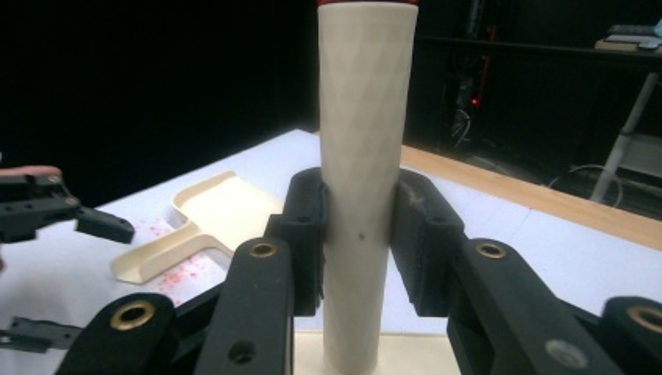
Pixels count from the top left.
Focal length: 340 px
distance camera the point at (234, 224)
37.6 cm
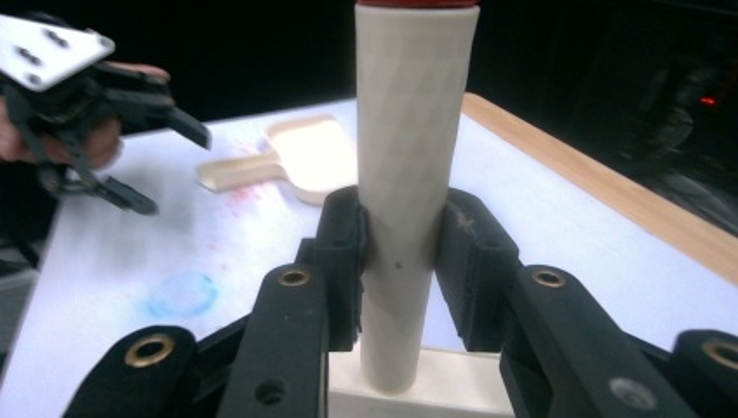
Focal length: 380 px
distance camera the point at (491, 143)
47.4 cm
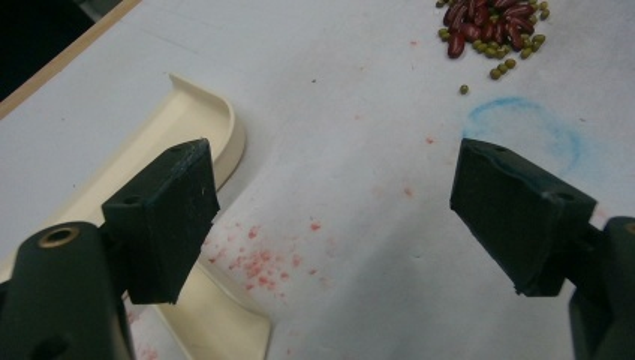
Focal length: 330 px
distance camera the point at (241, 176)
18.4 cm
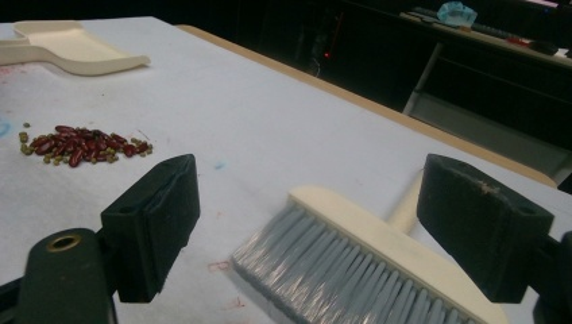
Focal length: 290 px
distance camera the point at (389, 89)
177.2 cm
